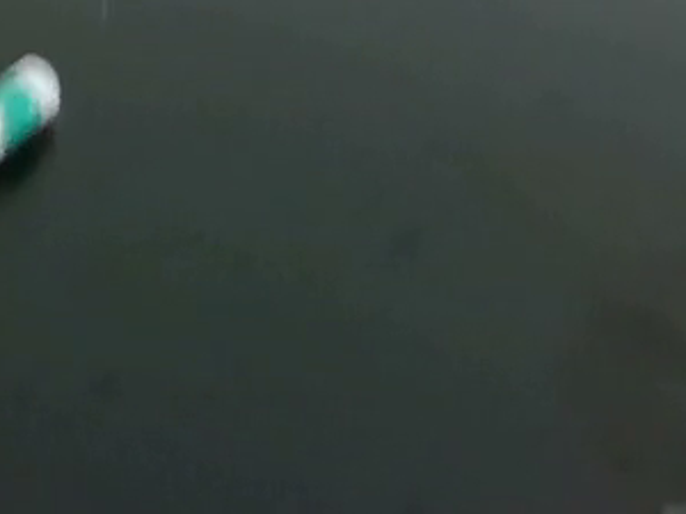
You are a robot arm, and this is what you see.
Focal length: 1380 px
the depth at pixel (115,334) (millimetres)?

415

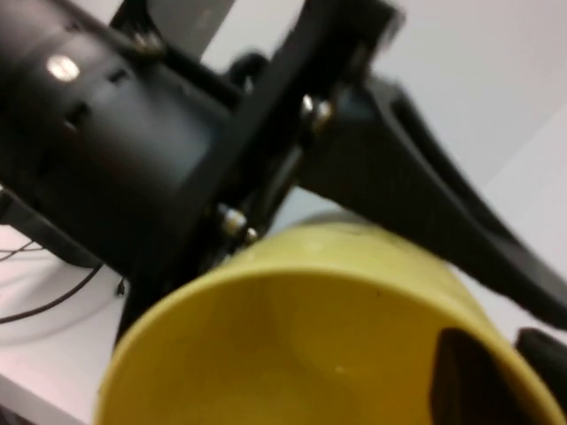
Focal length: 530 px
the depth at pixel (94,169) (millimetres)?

144

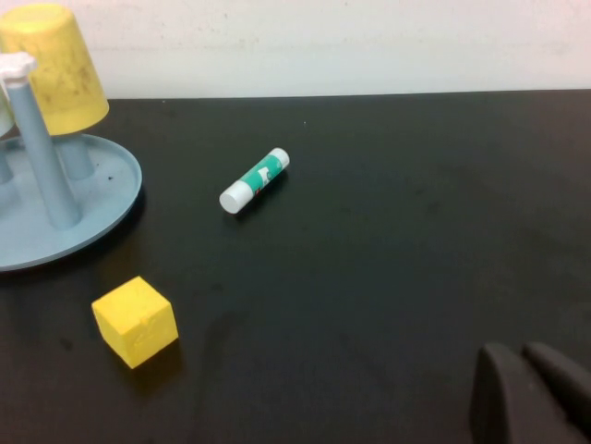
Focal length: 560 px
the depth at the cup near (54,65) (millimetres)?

417

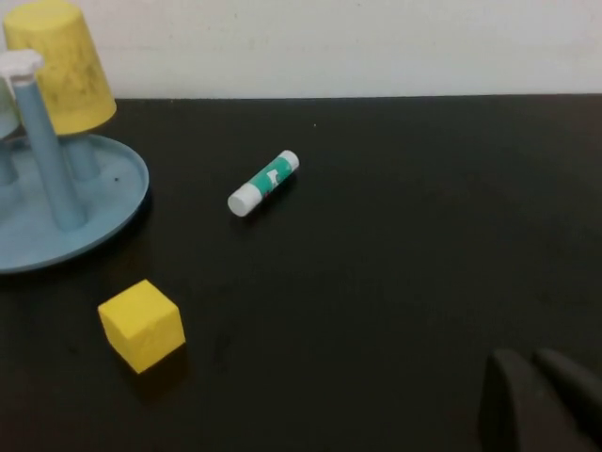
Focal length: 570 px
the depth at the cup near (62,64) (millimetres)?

418

